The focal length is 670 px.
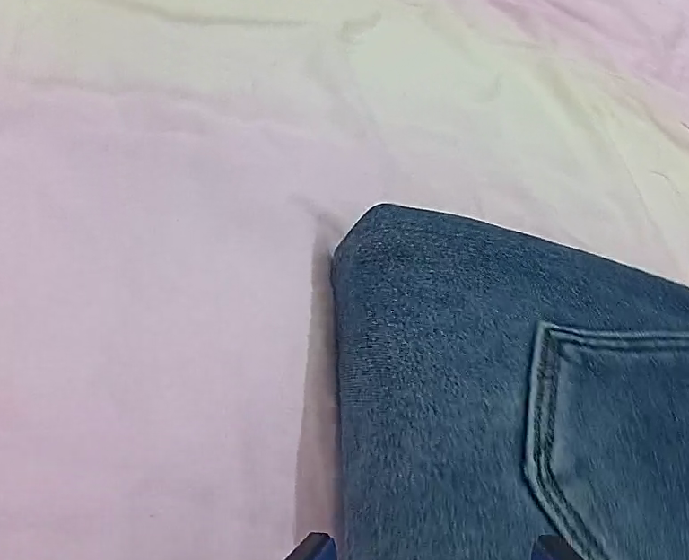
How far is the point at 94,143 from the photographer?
329mm

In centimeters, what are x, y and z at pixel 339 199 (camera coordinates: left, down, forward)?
(0.3, -4.4, 36.5)

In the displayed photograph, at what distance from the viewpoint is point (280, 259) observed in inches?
12.72

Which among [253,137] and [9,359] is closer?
[9,359]

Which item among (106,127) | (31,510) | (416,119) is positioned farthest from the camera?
(416,119)

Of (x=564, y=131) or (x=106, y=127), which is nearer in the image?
(x=106, y=127)

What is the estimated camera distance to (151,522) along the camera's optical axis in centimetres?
22.2

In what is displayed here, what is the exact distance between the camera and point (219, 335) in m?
0.284

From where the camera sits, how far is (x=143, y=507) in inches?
8.87

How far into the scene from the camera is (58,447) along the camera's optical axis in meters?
0.229

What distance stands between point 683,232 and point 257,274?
1.204 ft

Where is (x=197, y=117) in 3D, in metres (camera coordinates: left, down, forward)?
(0.085, -0.094, 0.367)

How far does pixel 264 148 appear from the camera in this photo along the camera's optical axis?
1.213ft

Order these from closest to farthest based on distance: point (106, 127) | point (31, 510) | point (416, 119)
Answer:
point (31, 510) → point (106, 127) → point (416, 119)

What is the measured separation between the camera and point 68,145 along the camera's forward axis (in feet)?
1.058

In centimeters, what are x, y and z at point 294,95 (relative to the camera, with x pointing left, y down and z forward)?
(3.3, -11.6, 40.9)

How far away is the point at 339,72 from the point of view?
44.3 cm

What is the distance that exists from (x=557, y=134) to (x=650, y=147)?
0.123 metres

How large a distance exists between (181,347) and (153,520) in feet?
0.251

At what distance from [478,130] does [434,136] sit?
4.2 centimetres

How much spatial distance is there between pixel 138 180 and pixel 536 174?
0.272 metres

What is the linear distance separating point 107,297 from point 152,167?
0.278 ft
